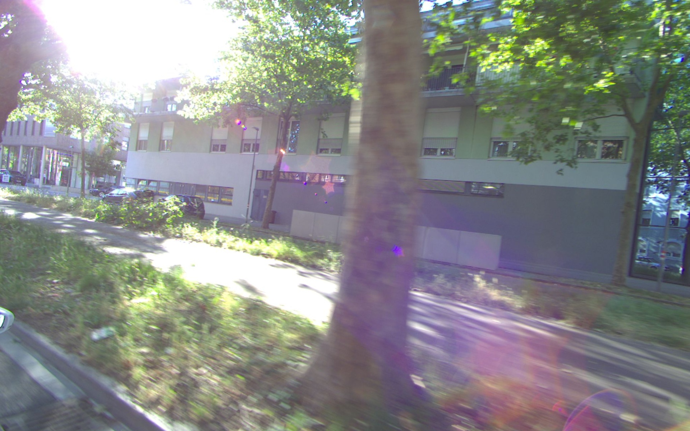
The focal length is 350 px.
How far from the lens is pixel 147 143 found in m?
35.4

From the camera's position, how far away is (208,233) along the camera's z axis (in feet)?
32.9

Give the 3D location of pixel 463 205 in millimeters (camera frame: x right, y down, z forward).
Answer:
(6385, -1014, 19383)

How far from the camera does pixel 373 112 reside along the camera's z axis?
221 centimetres

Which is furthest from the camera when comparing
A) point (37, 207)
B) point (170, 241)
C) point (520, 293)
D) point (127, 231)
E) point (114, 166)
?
point (114, 166)

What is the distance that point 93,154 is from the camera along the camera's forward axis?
47253mm

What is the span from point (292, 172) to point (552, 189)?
16.4m

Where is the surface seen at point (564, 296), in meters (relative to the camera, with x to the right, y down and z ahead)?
(4.35, 1.36, 7.07)

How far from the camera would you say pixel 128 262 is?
5.81 metres

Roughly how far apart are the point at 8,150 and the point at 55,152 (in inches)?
354

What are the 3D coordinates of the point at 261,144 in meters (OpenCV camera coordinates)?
(-6.60, -5.97, 27.40)

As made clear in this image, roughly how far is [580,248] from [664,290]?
160 inches

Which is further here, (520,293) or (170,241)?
(170,241)

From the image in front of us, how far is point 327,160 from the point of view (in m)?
24.2

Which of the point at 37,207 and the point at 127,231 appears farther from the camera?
the point at 37,207

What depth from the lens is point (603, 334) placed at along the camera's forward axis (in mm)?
5046

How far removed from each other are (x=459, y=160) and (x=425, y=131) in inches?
731

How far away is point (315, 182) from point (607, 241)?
1963 centimetres

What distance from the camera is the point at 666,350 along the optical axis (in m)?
4.63

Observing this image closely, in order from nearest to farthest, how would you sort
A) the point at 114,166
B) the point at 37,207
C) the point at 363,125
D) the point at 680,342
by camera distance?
1. the point at 363,125
2. the point at 680,342
3. the point at 37,207
4. the point at 114,166

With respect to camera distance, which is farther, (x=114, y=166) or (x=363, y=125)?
(x=114, y=166)

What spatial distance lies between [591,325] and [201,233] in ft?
32.7

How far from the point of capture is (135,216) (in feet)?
41.1
